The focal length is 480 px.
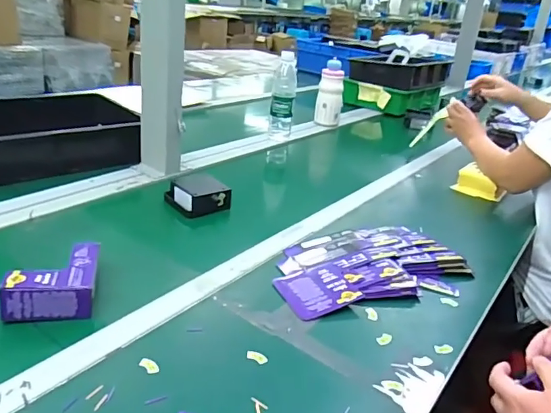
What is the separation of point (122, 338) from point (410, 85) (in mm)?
1375

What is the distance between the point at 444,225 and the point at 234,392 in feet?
2.37

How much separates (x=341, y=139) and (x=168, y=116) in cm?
92.0

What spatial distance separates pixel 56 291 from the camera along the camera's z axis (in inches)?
21.94

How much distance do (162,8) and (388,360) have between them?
0.69m

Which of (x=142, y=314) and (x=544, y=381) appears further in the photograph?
(x=142, y=314)

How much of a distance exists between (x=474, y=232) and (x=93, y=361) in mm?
797

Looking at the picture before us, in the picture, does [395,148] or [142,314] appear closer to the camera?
[142,314]

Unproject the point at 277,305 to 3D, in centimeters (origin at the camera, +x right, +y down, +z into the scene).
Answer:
(0.3, 12.9, 62.6)

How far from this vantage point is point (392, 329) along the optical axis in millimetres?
610

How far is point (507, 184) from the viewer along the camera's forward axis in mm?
970

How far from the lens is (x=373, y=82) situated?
5.482 feet

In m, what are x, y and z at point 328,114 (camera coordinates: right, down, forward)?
(0.158, -0.272, 1.422)

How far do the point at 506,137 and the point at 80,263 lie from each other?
1207 mm

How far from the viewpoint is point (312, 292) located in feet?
2.13

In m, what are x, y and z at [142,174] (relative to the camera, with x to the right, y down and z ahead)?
(-0.263, -0.063, 0.961)

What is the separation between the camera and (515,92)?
1.19 meters

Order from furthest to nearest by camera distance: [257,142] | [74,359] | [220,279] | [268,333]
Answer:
[257,142] → [220,279] → [268,333] → [74,359]

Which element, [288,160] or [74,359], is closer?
[74,359]

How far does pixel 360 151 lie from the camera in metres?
1.72

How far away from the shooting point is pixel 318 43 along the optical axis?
2161mm

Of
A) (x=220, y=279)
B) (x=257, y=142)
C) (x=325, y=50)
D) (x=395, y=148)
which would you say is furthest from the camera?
(x=325, y=50)

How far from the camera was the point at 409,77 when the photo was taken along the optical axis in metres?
1.62
